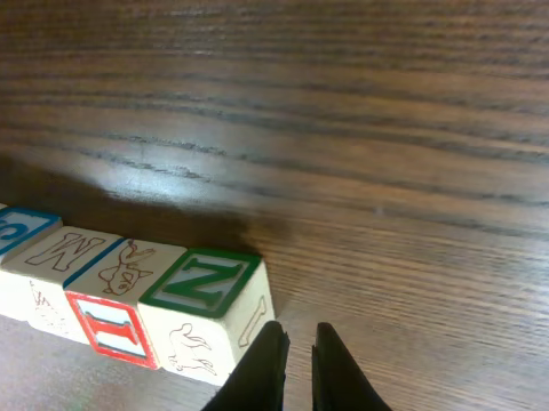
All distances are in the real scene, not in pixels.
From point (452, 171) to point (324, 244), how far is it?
4.3cm

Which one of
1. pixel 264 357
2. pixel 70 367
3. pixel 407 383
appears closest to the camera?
pixel 264 357

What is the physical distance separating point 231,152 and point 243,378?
0.064 metres

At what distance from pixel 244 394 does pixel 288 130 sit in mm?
64

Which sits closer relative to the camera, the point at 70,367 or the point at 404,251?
the point at 404,251

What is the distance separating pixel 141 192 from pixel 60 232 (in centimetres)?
4.8

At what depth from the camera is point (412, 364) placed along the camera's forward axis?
0.400ft

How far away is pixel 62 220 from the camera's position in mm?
159

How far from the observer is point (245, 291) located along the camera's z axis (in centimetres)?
11.3

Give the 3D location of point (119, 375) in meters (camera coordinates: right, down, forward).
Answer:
(-0.086, 0.095, 0.212)

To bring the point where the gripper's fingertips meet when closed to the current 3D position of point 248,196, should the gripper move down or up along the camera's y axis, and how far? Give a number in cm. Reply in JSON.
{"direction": "up", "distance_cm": 3.7}

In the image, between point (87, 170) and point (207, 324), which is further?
point (87, 170)

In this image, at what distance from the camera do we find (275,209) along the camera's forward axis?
0.113m

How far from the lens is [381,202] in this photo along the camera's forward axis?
0.098 metres

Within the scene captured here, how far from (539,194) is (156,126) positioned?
0.343 feet

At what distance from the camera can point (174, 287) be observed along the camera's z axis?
0.117m

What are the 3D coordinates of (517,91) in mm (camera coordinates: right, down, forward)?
(50, -24, 73)

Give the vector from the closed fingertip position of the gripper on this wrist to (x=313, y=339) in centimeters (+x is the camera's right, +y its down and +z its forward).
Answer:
(0.9, 1.4, 4.0)

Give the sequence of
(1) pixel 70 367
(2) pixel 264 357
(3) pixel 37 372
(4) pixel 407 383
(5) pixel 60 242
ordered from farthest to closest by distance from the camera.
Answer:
(3) pixel 37 372 > (1) pixel 70 367 > (5) pixel 60 242 > (4) pixel 407 383 > (2) pixel 264 357

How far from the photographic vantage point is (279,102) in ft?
0.313

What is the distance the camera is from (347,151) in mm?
94

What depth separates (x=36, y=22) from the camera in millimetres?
114

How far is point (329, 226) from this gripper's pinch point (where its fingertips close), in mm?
33

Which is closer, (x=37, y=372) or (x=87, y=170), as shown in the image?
(x=87, y=170)

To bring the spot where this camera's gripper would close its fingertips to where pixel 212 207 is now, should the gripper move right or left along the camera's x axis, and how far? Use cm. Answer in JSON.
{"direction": "left", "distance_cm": 2.6}

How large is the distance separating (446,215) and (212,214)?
0.235 ft

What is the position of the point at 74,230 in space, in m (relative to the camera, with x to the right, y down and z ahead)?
(-0.081, 0.010, 0.155)
